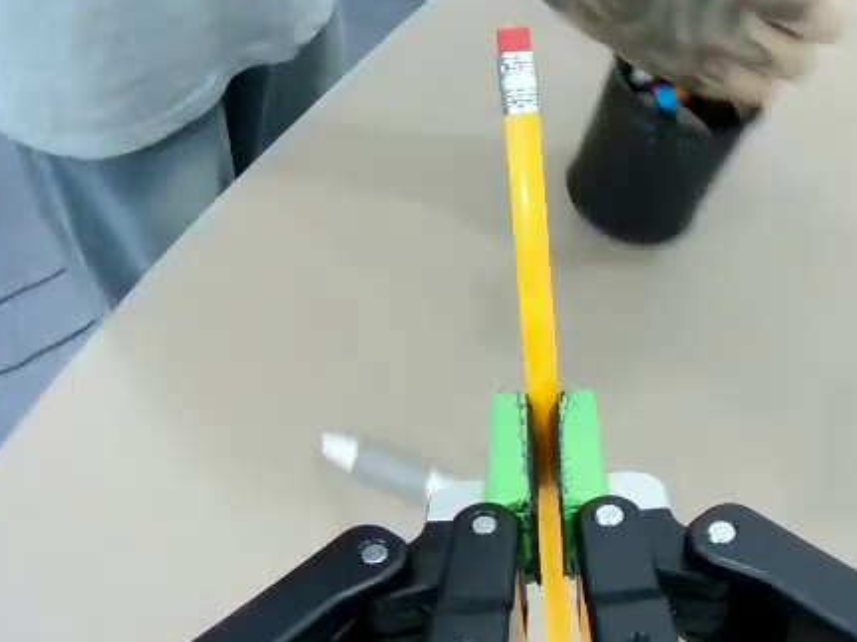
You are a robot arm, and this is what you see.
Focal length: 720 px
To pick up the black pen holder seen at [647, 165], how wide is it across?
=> roughly 0.072 metres
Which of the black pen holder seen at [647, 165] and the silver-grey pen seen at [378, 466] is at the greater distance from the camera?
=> the black pen holder
